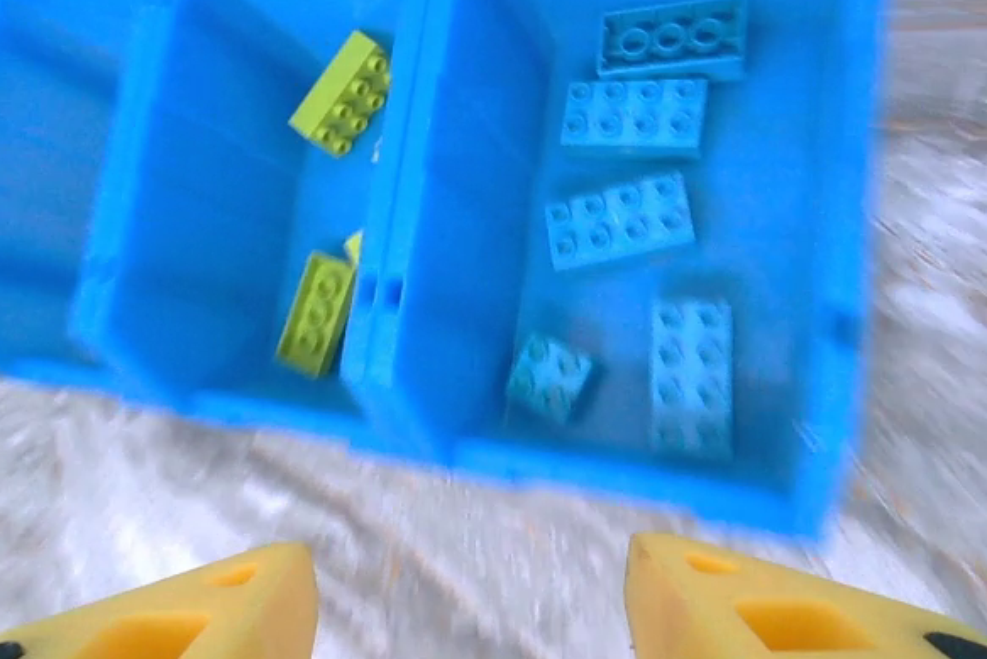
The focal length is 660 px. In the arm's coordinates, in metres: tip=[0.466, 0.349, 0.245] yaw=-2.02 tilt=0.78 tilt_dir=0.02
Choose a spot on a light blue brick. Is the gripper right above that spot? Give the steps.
Light blue brick: pixel (694, 38)
Where the gripper would land: (654, 509)
Offset right in the picture ≈ 0.032 m
Offset up in the picture ≈ 0.203 m
Picture right, in the arm's axes = (cos(yaw), sin(yaw)) = (cos(-2.02), sin(-2.02)) = (-0.434, -0.901)
Picture up, in the arm's axes = (-sin(yaw), cos(yaw)) = (0.901, -0.434)
Move = offset right × picture right + offset up × picture up = 0.032 × (-0.434, -0.901) + 0.203 × (0.901, -0.434) = (0.169, -0.117) m
New position = tip + move = (0.466, 0.349) + (0.169, -0.117) = (0.635, 0.232) m
Distance to move = √(0.169² + (-0.117)²) = 0.206 m
Lined up (within 0.02 m)? 0.206 ≥ 0.02, so no
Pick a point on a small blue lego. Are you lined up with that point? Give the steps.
Small blue lego: pixel (639, 215)
Where the gripper would land: (654, 509)
Offset right in the picture ≈ -0.001 m
Offset up in the picture ≈ 0.126 m
Picture right, in the arm's axes = (cos(yaw), sin(yaw)) = (cos(-2.02), sin(-2.02)) = (-0.434, -0.901)
Picture up, in the arm's axes = (-sin(yaw), cos(yaw)) = (0.901, -0.434)
Move = offset right × picture right + offset up × picture up = -0.001 × (-0.434, -0.901) + 0.126 × (0.901, -0.434) = (0.114, -0.054) m
New position = tip + move = (0.466, 0.349) + (0.114, -0.054) = (0.580, 0.295) m
Distance to move = √(0.114² + (-0.054)²) = 0.126 m
Lined up (within 0.02 m)? 0.126 ≥ 0.02, so no
